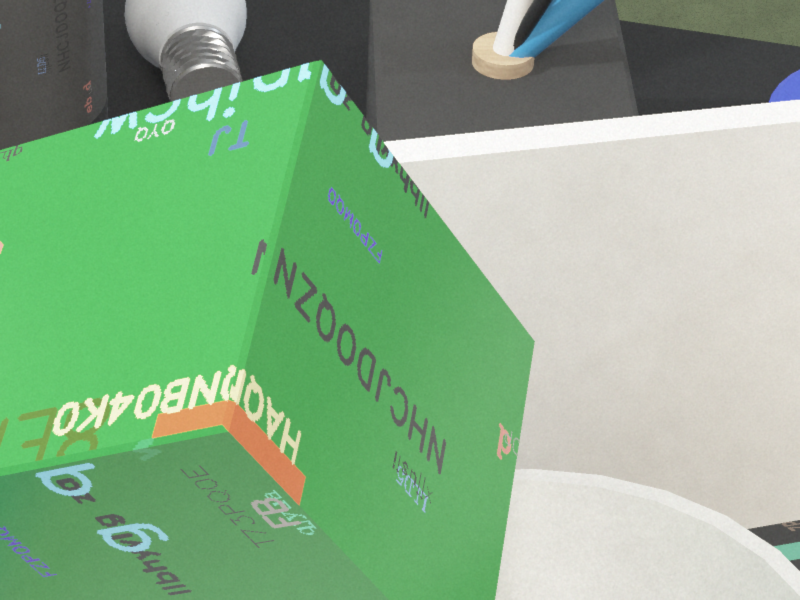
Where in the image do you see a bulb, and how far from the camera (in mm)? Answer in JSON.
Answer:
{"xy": [189, 41], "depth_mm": 756}

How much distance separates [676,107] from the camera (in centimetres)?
79.4

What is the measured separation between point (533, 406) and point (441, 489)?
0.167 metres

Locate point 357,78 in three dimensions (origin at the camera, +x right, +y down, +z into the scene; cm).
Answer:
(-1.5, -7.9, 80.1)

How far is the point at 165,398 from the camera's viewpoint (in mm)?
312

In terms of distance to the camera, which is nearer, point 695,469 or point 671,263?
point 671,263

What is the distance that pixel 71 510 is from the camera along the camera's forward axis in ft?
1.067

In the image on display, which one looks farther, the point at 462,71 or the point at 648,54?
the point at 648,54

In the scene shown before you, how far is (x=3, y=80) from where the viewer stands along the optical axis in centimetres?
67.4

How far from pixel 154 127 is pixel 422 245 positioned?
0.153 feet

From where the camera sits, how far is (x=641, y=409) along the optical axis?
526 mm

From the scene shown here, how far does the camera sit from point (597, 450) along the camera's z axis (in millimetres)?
531

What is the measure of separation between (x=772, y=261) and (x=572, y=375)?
0.052m

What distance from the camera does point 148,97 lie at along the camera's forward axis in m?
0.787

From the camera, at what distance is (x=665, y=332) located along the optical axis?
51.2 cm

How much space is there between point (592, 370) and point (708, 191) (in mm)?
52

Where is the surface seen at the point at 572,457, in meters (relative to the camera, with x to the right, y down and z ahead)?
(0.041, 0.037, 0.530)
